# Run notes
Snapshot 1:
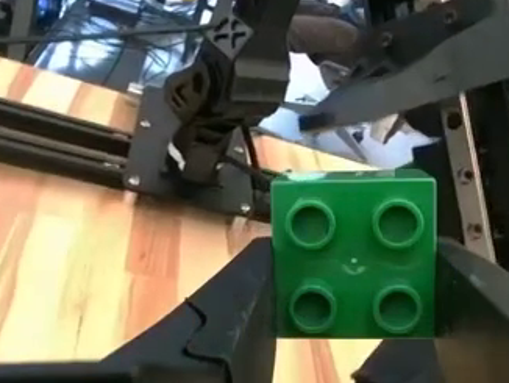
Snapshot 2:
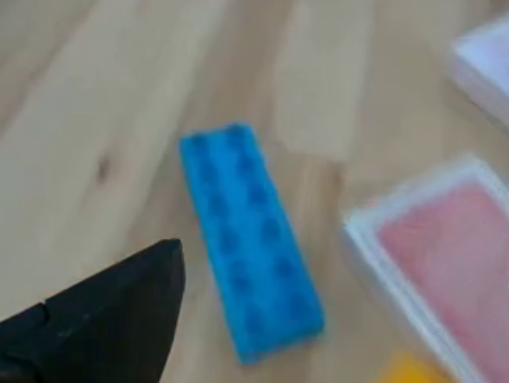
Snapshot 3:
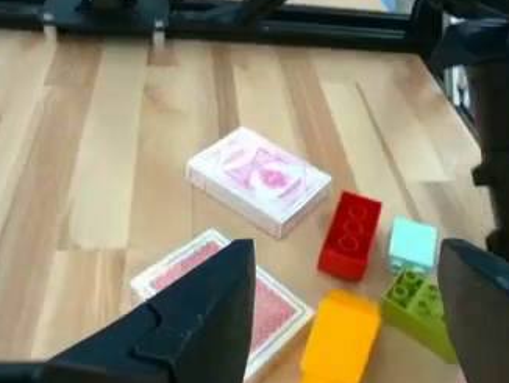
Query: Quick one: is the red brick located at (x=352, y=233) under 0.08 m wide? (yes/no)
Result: yes
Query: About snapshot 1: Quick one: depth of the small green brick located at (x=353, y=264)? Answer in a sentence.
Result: The camera sees the small green brick located at (x=353, y=264) at a depth of 0.099 m.
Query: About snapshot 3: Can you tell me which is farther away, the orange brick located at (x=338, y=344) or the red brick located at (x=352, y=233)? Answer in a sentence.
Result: Checking the orange brick located at (x=338, y=344) against the red brick located at (x=352, y=233), the farther from the camera turns out to be the red brick.
